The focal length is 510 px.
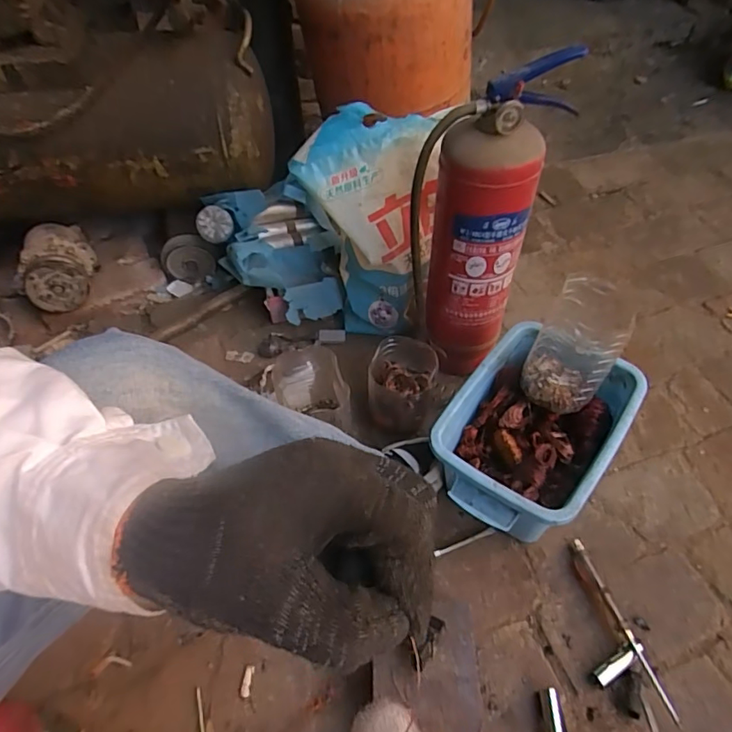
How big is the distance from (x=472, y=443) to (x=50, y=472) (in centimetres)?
56.8

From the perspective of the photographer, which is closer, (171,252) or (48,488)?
(48,488)

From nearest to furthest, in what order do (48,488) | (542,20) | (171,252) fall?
(48,488), (171,252), (542,20)

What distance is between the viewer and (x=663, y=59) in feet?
4.475

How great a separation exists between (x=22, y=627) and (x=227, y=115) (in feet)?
2.582

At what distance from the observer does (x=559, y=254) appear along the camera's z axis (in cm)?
103.6

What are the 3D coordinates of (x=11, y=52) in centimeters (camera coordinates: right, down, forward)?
(-53.3, -47.1, 76.6)

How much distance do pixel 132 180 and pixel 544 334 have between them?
0.749 metres

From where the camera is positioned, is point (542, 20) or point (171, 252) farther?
point (542, 20)

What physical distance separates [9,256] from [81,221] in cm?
21.3

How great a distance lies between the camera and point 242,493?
0.195 meters

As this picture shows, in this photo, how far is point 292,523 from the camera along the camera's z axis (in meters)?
0.190

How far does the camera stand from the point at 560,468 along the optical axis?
2.144ft

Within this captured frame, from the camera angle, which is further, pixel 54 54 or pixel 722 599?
pixel 54 54

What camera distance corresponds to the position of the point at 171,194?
3.124 feet

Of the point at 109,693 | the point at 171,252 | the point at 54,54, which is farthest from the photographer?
the point at 171,252

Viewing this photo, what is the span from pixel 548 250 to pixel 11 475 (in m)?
1.011

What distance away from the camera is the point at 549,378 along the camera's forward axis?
2.187 ft

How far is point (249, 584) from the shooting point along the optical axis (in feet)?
0.599

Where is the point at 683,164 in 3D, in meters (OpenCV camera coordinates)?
(0.721, -0.459, 1.159)

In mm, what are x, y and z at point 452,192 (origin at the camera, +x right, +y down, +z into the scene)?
(106, -215, 630)

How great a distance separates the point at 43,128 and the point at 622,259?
1.061 metres

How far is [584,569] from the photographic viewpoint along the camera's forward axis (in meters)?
0.661
